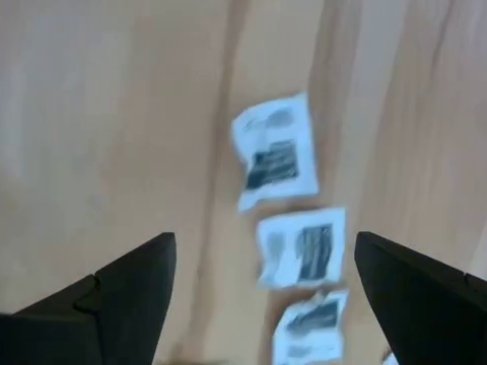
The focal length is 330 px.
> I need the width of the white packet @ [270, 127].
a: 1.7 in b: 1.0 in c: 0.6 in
a
